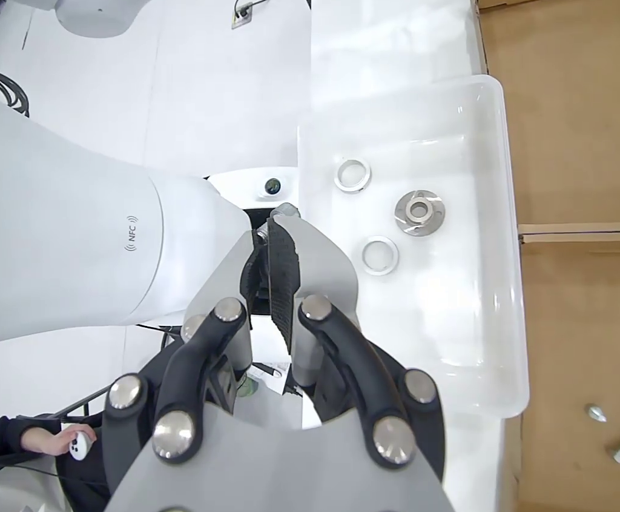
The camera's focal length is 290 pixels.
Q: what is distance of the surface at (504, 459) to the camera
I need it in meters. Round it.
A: 0.31m
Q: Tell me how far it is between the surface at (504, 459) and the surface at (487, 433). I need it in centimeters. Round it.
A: 3cm
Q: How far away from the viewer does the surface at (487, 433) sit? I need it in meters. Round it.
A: 0.32m
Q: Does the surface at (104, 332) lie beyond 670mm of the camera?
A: yes
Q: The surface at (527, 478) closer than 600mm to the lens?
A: yes
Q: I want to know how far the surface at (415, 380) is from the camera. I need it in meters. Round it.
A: 0.08m
